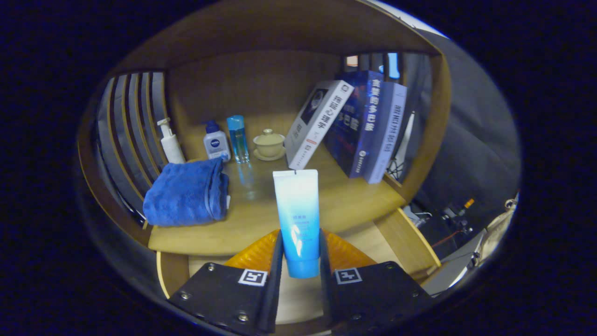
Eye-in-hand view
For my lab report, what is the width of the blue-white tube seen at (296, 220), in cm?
3
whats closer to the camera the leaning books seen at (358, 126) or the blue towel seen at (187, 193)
blue towel
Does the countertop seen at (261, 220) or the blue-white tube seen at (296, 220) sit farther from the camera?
countertop
